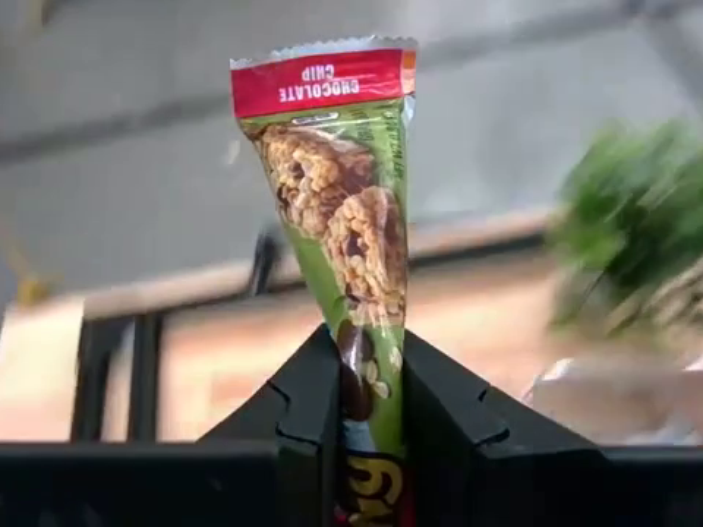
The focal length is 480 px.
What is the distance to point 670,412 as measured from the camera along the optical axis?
40.6 cm

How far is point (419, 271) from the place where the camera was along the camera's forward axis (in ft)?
1.611

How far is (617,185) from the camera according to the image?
37.3 centimetres

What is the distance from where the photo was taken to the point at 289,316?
481mm

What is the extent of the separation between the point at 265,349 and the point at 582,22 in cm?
204.1

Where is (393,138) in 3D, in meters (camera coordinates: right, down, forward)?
(0.008, -0.025, 0.096)

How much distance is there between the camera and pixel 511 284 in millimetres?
476

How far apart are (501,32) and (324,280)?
2153 millimetres

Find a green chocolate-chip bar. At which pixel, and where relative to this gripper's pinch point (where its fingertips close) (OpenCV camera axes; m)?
(343, 220), offset (-0.006, -0.028, -0.019)

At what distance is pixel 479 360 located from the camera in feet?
1.443

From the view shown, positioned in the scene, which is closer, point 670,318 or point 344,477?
point 344,477

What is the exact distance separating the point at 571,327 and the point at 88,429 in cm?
46.8

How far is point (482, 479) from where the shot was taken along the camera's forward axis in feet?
0.186

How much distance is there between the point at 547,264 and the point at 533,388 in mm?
130

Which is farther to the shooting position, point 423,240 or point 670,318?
point 423,240

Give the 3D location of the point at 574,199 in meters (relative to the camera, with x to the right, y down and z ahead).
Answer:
(0.181, -0.052, 0.396)

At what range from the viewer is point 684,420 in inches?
15.82

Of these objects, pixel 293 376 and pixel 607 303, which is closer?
pixel 293 376
